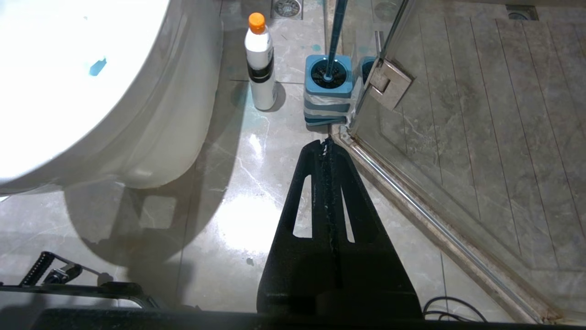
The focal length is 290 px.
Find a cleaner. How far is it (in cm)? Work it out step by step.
Position in the image: (257, 40)
Endpoints: (247, 63), (273, 59)
Size in the image = sqrt((273 - 247)^2 + (63 - 59)^2) = 26 px
Physical size ≈ 5.6 cm
Distance = focal length * physical size / size in the image = 290 * 5.6 / 26 = 62.5 cm
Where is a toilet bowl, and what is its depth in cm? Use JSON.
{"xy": [94, 47], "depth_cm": 54.6}
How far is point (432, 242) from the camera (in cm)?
67.2
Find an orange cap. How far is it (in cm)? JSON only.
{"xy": [255, 19], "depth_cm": 54.5}
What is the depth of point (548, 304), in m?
0.570
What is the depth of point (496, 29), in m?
0.304
